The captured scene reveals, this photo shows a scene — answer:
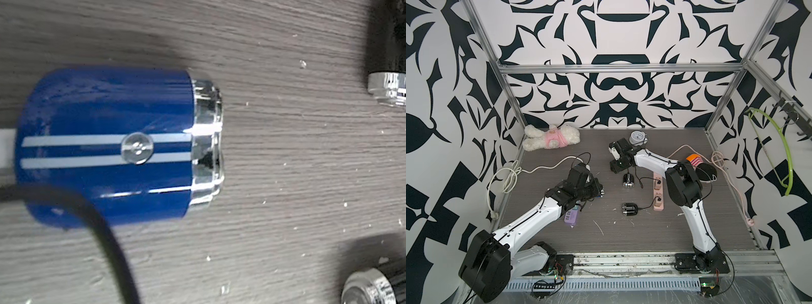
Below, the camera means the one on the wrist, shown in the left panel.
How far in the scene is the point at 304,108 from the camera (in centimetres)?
22.9

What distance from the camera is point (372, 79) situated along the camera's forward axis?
0.769 ft

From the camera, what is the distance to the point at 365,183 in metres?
0.249

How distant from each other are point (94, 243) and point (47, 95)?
0.213 ft

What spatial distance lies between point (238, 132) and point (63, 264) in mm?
85

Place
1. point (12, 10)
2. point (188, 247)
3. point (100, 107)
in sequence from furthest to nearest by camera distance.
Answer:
point (188, 247) → point (12, 10) → point (100, 107)

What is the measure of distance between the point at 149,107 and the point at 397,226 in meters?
0.184

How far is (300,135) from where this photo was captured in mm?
230

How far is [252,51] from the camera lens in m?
0.216

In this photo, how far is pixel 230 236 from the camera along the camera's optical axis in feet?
0.717

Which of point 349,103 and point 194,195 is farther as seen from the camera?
point 349,103

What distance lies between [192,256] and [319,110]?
0.318 ft

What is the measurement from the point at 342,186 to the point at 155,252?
4.23 inches

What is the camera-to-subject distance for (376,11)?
0.244 meters

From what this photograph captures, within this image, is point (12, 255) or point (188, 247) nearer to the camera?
point (12, 255)

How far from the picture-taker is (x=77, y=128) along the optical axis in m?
0.159

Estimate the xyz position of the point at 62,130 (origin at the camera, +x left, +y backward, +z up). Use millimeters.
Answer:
(42, -158, 8)

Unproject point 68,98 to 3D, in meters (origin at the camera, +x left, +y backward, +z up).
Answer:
(0.041, -0.159, 0.018)

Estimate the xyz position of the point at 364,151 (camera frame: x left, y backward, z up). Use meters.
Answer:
(-0.099, -0.248, -0.001)

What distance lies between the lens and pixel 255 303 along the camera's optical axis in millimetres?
227

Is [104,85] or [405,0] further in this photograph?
[405,0]

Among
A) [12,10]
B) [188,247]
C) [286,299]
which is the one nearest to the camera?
[12,10]

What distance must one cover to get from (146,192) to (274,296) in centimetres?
10.1
